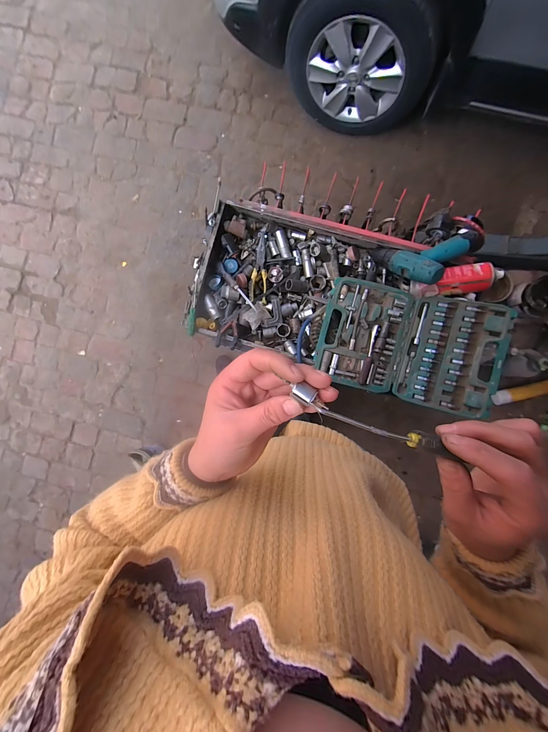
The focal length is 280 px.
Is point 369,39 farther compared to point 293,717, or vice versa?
point 369,39

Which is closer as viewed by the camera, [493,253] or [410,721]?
[410,721]

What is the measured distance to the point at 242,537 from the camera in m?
0.224

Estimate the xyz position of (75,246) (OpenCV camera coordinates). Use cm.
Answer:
(-107.2, -64.8, 151.8)

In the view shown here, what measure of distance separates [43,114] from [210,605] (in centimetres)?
240.6

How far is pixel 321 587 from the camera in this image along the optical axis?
0.598 ft

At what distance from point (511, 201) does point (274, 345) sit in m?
1.402

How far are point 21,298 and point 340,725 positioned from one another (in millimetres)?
2029

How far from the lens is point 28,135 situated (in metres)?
1.559

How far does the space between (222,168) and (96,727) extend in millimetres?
1784

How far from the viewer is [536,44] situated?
0.898 m

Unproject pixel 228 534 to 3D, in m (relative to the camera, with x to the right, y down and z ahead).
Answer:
(-0.036, 0.135, 0.224)

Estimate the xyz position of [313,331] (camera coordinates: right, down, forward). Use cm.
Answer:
(9.9, -8.6, 69.7)

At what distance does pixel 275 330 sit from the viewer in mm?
735

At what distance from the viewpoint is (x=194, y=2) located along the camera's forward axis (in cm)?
141.5

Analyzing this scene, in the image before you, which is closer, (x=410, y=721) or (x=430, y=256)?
(x=410, y=721)

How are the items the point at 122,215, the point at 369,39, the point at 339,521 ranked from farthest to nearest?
the point at 122,215 > the point at 369,39 > the point at 339,521

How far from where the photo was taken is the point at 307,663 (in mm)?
136

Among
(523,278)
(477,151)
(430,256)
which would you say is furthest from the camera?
(477,151)

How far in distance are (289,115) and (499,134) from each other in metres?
0.966

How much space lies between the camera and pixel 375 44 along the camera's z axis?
39.72 inches

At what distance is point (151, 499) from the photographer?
0.865ft

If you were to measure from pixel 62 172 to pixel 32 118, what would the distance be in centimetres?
36.2
